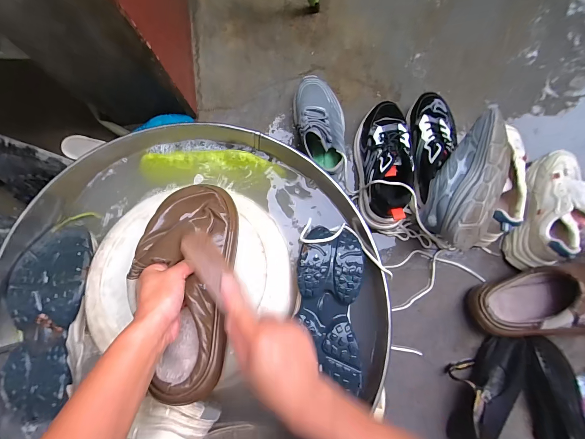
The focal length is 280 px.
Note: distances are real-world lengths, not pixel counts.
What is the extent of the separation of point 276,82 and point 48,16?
0.421m

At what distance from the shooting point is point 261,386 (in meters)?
0.293

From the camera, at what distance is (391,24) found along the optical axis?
0.669 meters

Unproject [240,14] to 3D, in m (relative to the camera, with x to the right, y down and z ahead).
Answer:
(-0.130, -0.516, 0.704)

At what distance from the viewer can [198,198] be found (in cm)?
41.8

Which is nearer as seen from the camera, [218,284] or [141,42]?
[218,284]

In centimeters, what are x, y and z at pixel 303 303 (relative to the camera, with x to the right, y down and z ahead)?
(1.7, 13.0, 43.4)

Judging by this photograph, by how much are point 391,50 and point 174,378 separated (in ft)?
2.567

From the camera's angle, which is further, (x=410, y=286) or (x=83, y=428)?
(x=410, y=286)

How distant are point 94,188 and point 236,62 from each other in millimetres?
434

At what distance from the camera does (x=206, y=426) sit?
38.0 cm

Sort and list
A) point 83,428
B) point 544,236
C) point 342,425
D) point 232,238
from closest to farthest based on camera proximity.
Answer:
point 83,428 → point 342,425 → point 232,238 → point 544,236

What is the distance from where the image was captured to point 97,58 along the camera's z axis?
442mm

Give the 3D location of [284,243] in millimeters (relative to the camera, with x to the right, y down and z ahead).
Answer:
(-13, 39, 456)

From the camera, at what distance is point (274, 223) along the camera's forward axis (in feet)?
1.528

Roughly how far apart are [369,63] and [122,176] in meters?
0.595

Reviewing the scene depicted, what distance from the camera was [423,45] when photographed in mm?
660

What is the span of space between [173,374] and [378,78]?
711 mm

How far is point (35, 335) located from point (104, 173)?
27.2 cm

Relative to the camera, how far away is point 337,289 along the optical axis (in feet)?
1.388

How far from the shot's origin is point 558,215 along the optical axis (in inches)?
20.30

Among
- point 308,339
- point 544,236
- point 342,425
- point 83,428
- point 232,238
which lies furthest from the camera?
point 544,236

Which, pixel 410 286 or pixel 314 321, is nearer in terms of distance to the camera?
pixel 314 321
